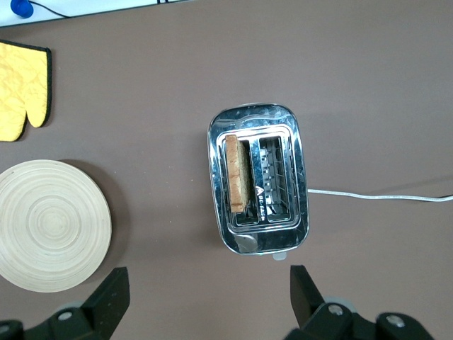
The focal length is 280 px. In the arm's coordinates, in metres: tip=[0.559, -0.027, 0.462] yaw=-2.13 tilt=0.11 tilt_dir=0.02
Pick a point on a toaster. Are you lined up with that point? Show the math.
Toaster: at (271, 222)
Spot straight below the gripper: (230, 203)
Offset right in the image ≈ 0.068 m
Offset up in the image ≈ -0.034 m
Image right, in the arm's axes = (cos(yaw), sin(yaw)) = (cos(-2.13), sin(-2.13)) = (-0.531, -0.848)
Image up, in the arm's axes = (-sin(yaw), cos(yaw)) = (0.848, -0.531)
Move = offset right × image right + offset up × image up = 0.068 × (-0.531, -0.848) + (-0.034) × (0.848, -0.531) = (-0.065, -0.040) m
Target = tip + move = (0.559, -0.027) + (-0.065, -0.040) = (0.494, -0.067) m
Length of the move = √((-0.065)² + (-0.040)²) = 0.076 m
Lined up (within 0.02 m)? 0.076 ≥ 0.02, so no
